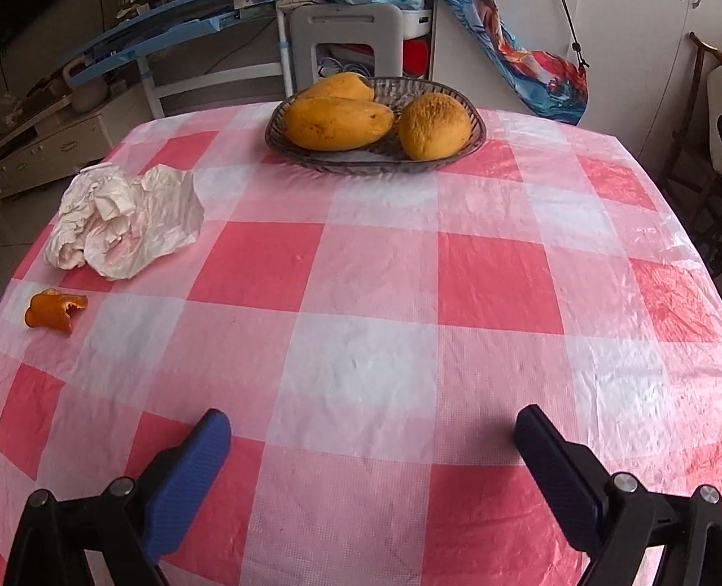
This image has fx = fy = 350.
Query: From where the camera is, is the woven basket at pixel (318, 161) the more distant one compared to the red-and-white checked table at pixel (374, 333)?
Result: yes
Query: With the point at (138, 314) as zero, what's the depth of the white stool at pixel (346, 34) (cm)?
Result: 62.7
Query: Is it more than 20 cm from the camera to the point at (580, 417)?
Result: no
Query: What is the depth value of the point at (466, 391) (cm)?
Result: 11.6
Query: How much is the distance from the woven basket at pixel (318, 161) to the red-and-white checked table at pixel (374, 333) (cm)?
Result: 11.5
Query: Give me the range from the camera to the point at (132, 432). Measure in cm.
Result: 10.8
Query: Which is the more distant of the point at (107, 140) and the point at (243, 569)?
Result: point at (107, 140)
